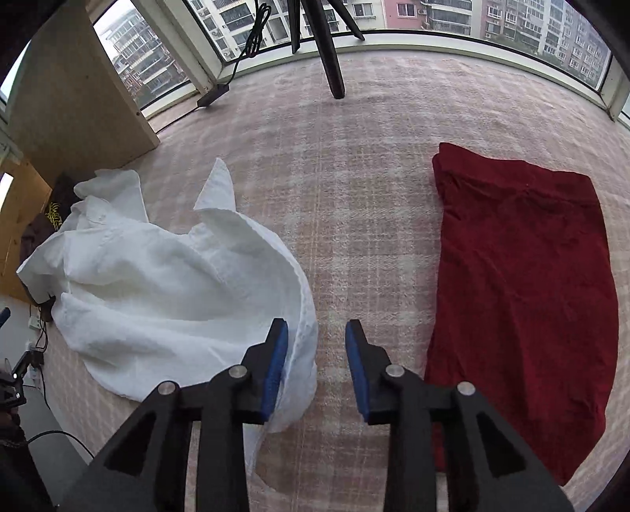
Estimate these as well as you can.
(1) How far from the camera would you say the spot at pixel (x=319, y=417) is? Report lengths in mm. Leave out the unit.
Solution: 147
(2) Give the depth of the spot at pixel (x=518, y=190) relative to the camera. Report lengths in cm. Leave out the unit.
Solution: 13.8
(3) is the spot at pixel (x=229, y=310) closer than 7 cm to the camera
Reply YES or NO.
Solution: NO
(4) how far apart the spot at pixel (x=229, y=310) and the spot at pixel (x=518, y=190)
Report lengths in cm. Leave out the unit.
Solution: 25.3
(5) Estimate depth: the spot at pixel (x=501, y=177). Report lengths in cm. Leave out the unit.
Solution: 14.5
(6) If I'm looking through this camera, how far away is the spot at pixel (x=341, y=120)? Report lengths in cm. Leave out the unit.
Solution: 23.0
